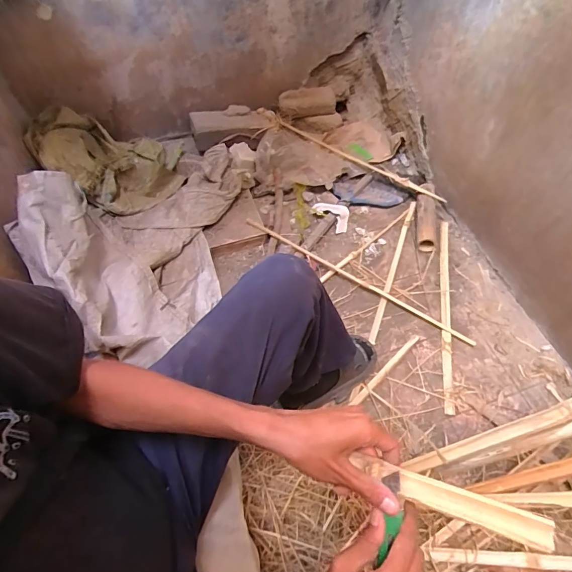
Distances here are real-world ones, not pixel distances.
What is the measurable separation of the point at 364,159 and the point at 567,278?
72.6cm

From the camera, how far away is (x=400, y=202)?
132.4 centimetres

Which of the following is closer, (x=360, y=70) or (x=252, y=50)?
(x=252, y=50)

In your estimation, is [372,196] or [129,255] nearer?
[129,255]

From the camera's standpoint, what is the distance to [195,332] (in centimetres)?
55.7

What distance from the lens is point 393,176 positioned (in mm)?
1344

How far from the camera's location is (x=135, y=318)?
107.3 cm

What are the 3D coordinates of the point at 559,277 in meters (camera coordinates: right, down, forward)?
(0.664, -0.020, 0.961)

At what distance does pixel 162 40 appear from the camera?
1260mm

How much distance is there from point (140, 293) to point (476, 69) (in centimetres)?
105.0

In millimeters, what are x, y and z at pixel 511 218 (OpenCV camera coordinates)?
(593, -177, 1038)

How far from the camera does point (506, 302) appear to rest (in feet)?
3.643

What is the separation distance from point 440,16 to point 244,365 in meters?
1.084

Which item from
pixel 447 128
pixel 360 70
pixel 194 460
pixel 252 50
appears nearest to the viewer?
pixel 194 460

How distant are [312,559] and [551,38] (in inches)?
43.79

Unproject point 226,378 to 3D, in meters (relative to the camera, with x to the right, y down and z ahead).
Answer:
(-0.082, 0.128, 0.546)

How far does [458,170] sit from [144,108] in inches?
43.17

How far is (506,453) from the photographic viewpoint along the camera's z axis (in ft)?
2.386

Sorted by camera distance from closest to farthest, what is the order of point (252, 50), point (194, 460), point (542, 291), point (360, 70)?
point (194, 460) < point (542, 291) < point (252, 50) < point (360, 70)

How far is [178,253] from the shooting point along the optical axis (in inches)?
46.23

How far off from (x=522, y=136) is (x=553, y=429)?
0.668m

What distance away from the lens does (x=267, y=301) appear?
52.9 cm

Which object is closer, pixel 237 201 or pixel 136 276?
pixel 136 276
